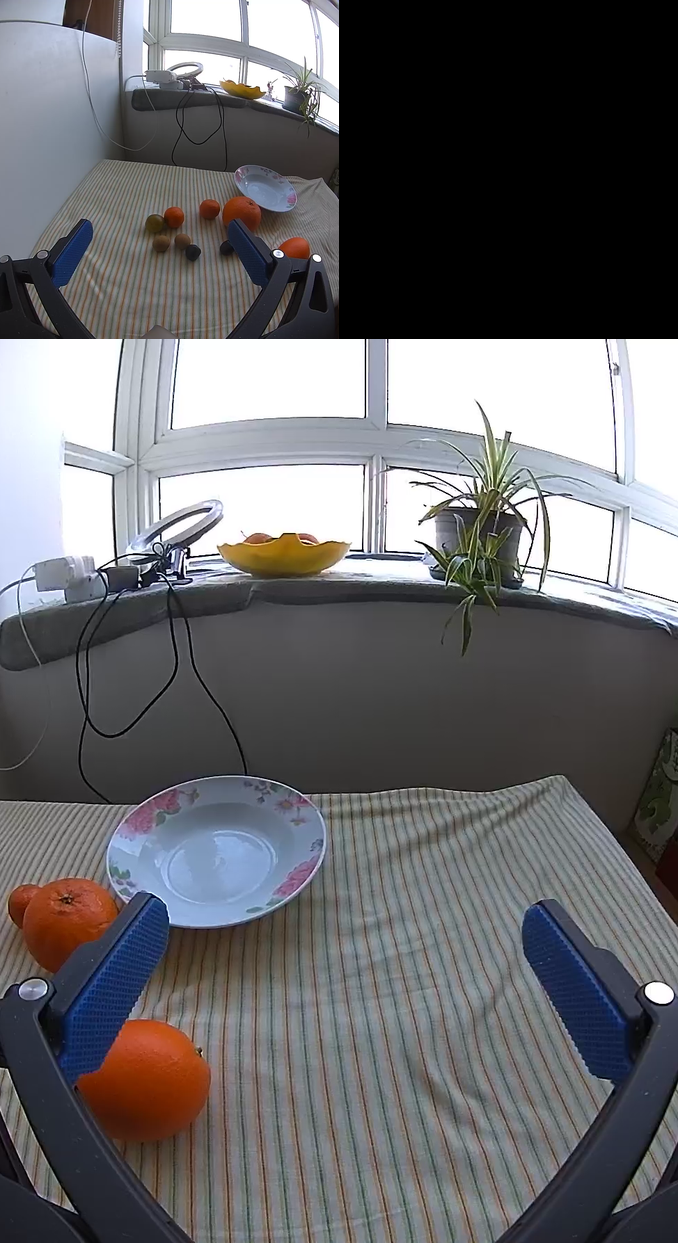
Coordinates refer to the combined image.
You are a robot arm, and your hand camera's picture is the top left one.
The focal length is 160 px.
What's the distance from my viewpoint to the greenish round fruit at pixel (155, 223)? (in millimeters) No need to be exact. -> It's about 260 mm away.
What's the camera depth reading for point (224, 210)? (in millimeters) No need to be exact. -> Its depth is about 267 mm.
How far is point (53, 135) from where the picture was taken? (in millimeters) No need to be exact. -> It's about 250 mm away.
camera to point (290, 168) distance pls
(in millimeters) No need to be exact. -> Looks like 618 mm.
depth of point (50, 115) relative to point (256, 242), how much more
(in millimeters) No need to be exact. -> Depth difference is 158 mm.
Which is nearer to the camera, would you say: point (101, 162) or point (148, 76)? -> It's point (101, 162).
